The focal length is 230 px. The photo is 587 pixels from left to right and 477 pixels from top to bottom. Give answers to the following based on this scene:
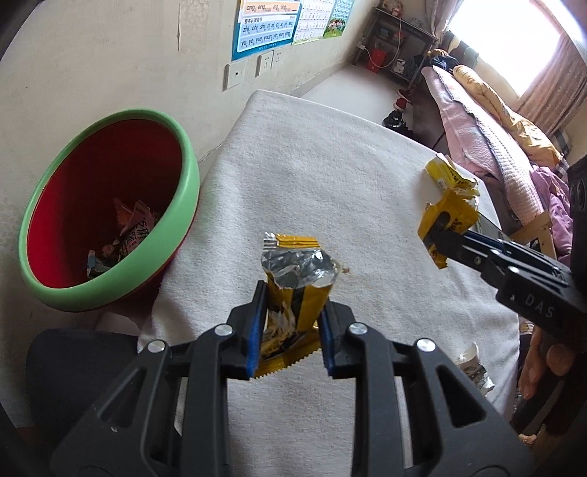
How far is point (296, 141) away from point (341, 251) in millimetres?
155

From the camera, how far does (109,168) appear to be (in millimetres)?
245

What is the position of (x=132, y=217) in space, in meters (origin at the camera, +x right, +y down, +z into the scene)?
(-0.244, -0.020, 0.284)

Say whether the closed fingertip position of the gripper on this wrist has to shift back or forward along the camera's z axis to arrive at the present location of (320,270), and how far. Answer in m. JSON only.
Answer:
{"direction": "back", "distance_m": 0.033}

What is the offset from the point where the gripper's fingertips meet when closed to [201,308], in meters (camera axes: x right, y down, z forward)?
(-0.069, 0.024, 0.025)

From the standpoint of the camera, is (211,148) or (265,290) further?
(211,148)

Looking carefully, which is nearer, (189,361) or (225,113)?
(189,361)

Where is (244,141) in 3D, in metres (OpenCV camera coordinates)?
(-0.058, -0.110, 0.258)

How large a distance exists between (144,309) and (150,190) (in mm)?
210

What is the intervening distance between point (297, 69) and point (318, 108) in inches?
33.03

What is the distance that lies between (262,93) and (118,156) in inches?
9.84

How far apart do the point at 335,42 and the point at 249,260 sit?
1624 millimetres

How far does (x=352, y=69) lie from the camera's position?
169.6cm

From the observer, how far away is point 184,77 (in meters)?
0.39

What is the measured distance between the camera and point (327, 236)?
8.74 inches

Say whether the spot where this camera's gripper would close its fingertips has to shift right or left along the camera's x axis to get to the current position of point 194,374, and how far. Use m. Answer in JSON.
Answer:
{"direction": "left", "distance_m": 0.030}

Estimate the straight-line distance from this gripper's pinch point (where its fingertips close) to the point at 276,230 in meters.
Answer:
0.09

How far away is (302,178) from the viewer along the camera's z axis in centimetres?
24.9

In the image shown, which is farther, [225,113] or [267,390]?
[225,113]

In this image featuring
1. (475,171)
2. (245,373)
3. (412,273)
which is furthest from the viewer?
(475,171)

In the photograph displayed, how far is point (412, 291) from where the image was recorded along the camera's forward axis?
21.3 centimetres

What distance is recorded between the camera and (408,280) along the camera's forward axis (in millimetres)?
218

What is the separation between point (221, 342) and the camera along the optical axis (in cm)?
7.1

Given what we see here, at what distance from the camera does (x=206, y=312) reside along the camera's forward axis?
155mm

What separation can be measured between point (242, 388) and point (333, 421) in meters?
0.08

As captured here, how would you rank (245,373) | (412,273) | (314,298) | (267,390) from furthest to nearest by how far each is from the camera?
(412,273) → (267,390) → (314,298) → (245,373)

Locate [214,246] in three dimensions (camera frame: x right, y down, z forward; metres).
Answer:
(-0.066, 0.013, 0.185)
